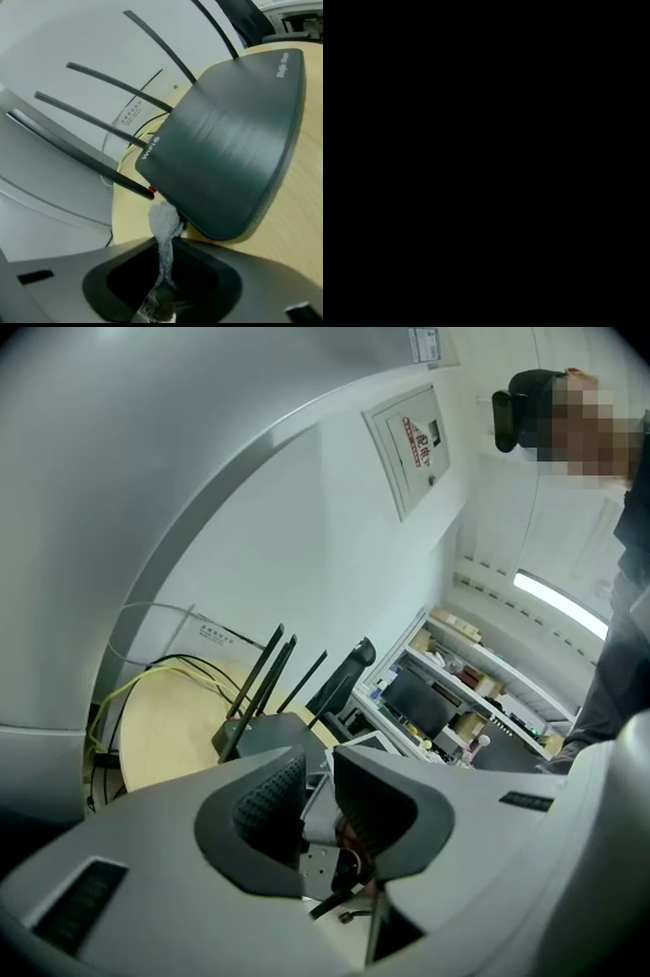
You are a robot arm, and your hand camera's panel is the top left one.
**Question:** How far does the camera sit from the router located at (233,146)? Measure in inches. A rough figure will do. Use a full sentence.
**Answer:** The depth of the router located at (233,146) is 3 in.

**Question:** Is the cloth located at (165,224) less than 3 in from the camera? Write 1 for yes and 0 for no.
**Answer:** 0

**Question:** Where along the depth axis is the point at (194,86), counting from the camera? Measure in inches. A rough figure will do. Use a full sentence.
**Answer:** The point at (194,86) has a depth from the camera of 8 in.

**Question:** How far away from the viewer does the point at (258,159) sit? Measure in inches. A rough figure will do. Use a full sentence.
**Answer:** The depth of the point at (258,159) is 3 in.

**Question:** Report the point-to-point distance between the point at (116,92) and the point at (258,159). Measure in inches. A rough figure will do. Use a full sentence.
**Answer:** The direct distance between the point at (116,92) and the point at (258,159) works out to 20 in.

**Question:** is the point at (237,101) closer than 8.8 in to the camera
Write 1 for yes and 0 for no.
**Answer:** 1

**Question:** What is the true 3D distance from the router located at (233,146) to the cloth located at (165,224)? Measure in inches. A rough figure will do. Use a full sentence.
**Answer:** The distance from the router located at (233,146) to the cloth located at (165,224) is 3 in.

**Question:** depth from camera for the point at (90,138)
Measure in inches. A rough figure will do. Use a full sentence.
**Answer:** Judging by eye, the point at (90,138) is 18 in from the camera.

